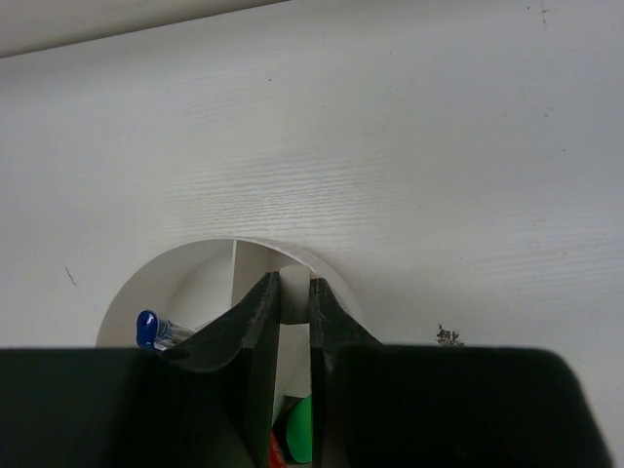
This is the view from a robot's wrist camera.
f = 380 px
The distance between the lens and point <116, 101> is 30 cm.
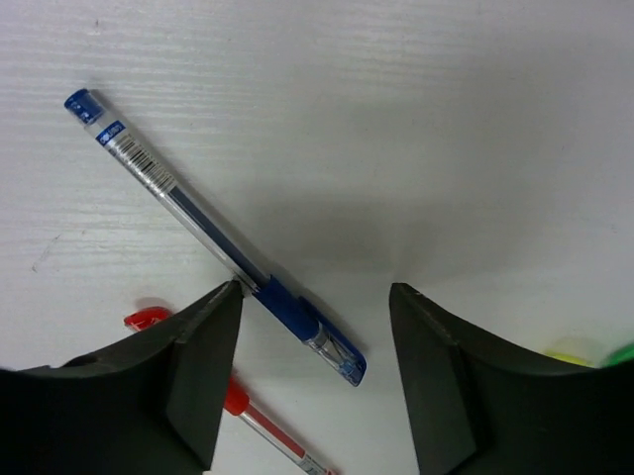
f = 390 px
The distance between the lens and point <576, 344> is 17 cm.
